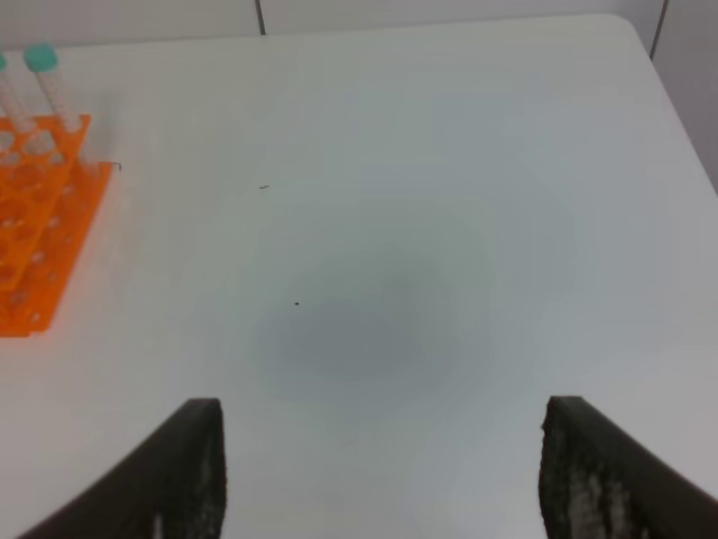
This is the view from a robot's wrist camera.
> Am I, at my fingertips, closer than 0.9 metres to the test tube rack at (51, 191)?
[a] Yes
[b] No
[a] Yes
